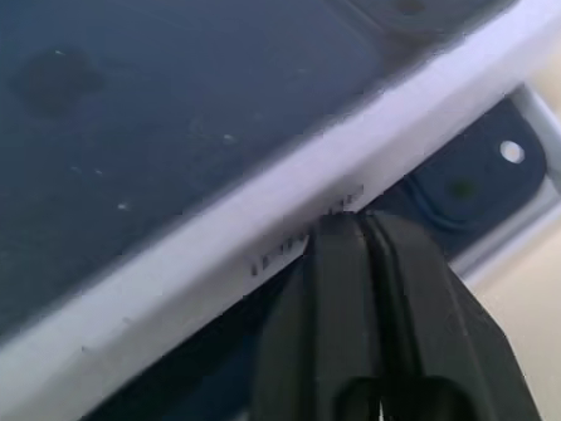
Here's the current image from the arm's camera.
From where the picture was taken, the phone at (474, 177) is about 0.118 m away.
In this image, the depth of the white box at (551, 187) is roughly 0.124 m.
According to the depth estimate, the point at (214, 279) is 0.085 m from the camera.
